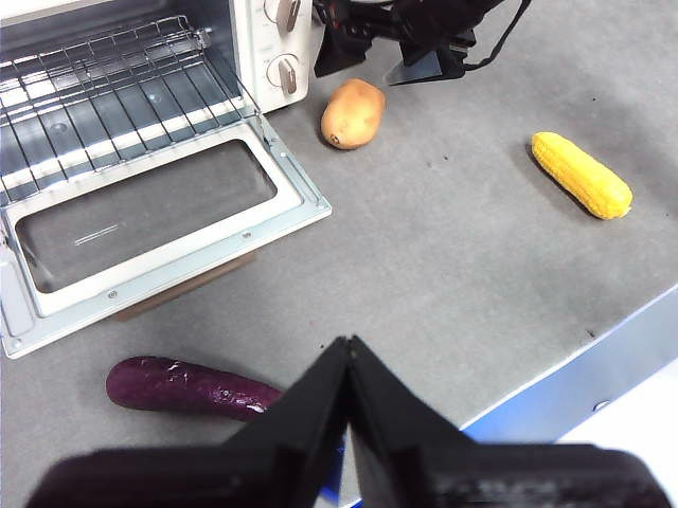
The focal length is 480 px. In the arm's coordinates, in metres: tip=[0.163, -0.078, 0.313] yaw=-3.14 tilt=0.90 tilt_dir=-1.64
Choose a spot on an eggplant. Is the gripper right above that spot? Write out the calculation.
Eggplant: pixel (192, 386)
Going straight down, the gripper lands at: (313, 488)
Error right in the image ≈ -0.101 m
Error up in the image ≈ 0.070 m
Image right, in the arm's axes = (cos(yaw), sin(yaw)) = (cos(-3.14), sin(-3.14)) = (-1.000, -0.002)
Image up, in the arm's axes = (-sin(yaw), cos(yaw)) = (0.002, -1.000)
Move = error right × image right + error up × image up = -0.101 × (-1.000, -0.002) + 0.070 × (0.002, -1.000) = (0.101, -0.070) m
New position = tip + move = (0.163, -0.078) + (0.101, -0.070) = (0.264, -0.148) m
Length of the move = √(0.101² + (-0.070)²) = 0.123 m
Lined up (within 0.02 m)? 0.123 ≥ 0.02, so no
